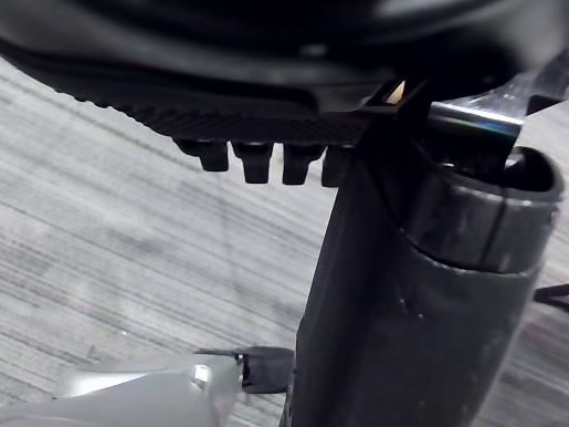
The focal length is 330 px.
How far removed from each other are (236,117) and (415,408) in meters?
0.072

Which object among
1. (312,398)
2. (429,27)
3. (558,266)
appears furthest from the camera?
(558,266)

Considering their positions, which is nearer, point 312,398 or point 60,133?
point 312,398

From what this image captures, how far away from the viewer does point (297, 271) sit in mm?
612

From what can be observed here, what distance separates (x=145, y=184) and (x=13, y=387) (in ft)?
1.161

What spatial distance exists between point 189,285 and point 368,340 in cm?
53.8

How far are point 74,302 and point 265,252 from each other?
1.020 feet

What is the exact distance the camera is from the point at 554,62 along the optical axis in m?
0.064

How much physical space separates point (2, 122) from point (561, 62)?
0.760 meters

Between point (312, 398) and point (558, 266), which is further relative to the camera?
point (558, 266)

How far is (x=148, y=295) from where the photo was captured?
21.50 inches

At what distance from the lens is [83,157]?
0.589 meters

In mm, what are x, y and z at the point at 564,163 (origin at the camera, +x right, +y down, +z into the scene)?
(802, -144, 918)

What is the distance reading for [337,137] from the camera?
0.288ft

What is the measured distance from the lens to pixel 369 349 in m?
0.064

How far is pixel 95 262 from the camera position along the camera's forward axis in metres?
0.546

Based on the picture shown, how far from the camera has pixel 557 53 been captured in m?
0.058

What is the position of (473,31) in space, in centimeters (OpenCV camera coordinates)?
(2.7, -2.6, 4.6)

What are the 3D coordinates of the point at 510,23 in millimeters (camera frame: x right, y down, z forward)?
(31, -26, 45)

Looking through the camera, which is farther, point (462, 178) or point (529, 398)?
point (529, 398)

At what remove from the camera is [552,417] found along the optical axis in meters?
0.648

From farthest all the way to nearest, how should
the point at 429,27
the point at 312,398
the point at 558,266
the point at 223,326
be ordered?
the point at 558,266 → the point at 223,326 → the point at 312,398 → the point at 429,27

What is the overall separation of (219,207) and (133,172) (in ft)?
0.523
